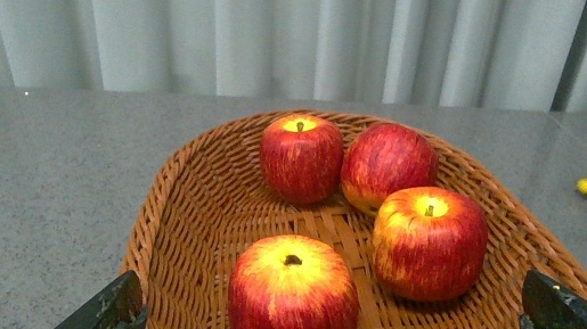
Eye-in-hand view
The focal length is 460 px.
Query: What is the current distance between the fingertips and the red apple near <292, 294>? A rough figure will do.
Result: 11 cm
